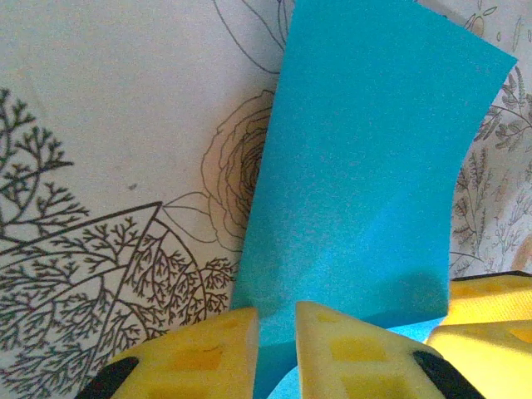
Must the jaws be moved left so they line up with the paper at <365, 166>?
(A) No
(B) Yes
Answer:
A
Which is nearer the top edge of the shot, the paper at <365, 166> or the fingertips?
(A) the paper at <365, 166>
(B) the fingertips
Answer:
A
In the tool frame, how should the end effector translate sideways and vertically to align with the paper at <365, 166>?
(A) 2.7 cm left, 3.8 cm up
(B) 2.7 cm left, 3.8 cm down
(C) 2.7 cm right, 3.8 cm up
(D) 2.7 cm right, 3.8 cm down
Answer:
C
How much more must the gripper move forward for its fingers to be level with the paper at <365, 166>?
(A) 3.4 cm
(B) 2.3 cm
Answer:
B
